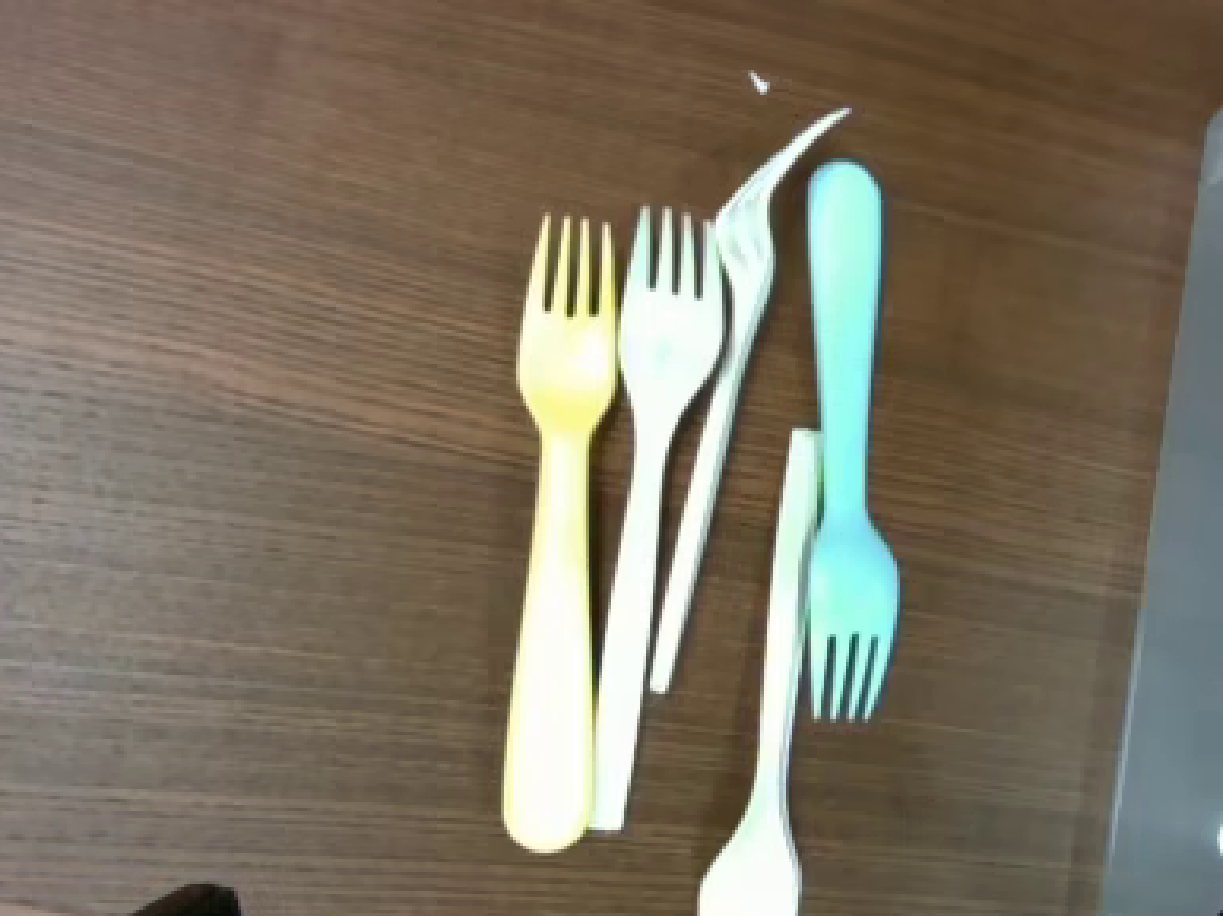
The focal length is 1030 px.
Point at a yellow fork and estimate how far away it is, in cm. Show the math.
Position in the image: (568, 321)
Opposite edges: (550, 851), (573, 237)
Apparent span = sqrt((573 - 550)^2 + (851 - 237)^2) = 614 px
Actual span ≈ 16.0 cm
Depth = focal length * actual span / apparent span = 1030 * 16.0 / 614 = 26.8 cm
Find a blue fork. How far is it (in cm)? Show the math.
Position in the image: (857, 587)
Opposite edges: (853, 166), (853, 717)
Apparent span = 717 - 166 = 551 px
Actual span ≈ 15.6 cm
Depth = focal length * actual span / apparent span = 1030 * 15.6 / 551 = 29.2 cm
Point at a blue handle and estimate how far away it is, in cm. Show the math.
Position in the image: (844, 220)
Opposite edges: (844, 163), (844, 511)
Apparent span = 511 - 163 = 348 px
Actual span ≈ 10.1 cm
Depth = focal length * actual span / apparent span = 1030 * 10.1 / 348 = 29.9 cm
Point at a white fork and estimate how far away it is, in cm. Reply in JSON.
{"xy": [752, 885], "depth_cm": 26.3}
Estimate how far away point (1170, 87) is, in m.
0.336
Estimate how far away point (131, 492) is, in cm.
24.1
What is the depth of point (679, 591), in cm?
27.0
